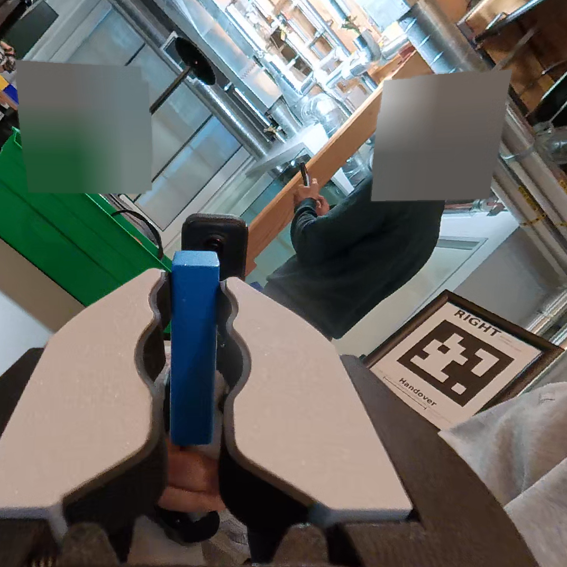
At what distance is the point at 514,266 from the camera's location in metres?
3.397

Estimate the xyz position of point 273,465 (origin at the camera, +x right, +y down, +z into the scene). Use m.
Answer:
(-0.002, 0.030, 0.069)

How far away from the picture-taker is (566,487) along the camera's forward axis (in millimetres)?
318

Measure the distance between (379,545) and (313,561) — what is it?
10mm

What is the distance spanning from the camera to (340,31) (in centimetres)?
416.4

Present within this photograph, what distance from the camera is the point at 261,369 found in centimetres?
8.8

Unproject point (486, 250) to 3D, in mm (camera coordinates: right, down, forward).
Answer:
(1382, -205, 3398)

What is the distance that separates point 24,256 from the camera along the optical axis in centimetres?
43.9

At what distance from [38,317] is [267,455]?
0.348 metres

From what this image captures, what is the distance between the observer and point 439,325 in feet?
3.331

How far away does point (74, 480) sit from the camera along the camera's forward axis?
0.060 meters

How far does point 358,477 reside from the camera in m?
0.069

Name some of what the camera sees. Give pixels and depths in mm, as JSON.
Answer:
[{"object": "green bin", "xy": [51, 219], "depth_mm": 437}, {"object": "framed marker board", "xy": [457, 357], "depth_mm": 954}, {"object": "long blue block", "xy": [191, 351], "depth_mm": 129}]
